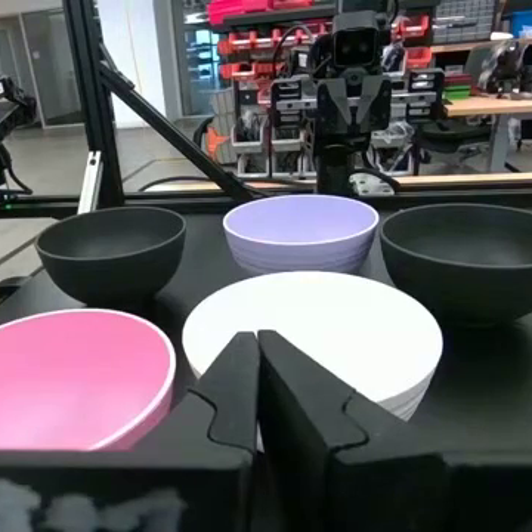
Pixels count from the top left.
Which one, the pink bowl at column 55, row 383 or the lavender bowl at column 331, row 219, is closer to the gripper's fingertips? the pink bowl
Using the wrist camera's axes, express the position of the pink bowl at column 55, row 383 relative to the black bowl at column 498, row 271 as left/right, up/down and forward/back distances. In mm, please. 309 mm left; 79 mm down; 6 mm forward
